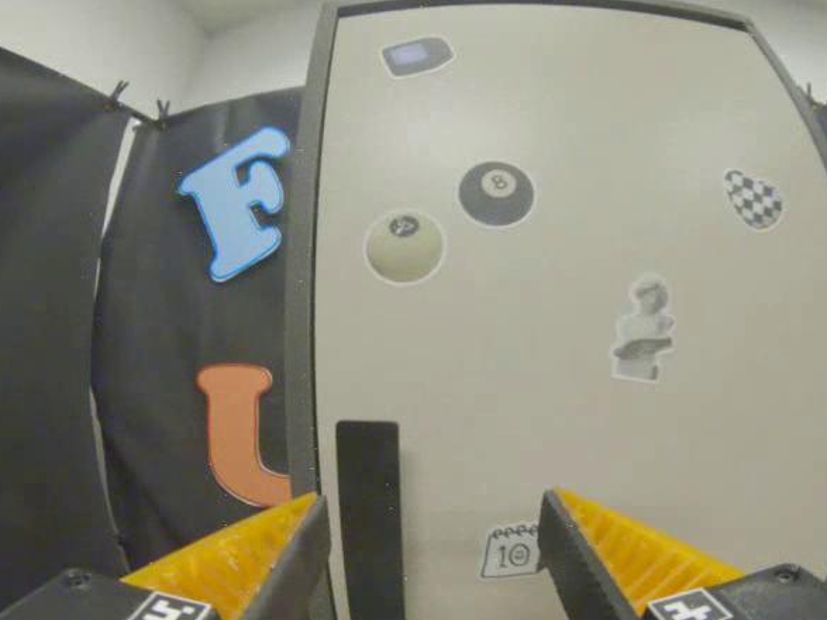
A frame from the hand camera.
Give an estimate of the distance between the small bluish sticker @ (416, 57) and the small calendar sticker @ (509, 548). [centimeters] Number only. 35.3
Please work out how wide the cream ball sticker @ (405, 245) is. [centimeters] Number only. 4.3
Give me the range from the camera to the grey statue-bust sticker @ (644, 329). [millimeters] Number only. 221
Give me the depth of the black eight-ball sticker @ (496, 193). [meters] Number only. 0.241
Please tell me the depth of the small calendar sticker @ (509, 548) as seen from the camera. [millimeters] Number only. 214
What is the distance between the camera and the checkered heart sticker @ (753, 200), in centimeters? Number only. 21.8
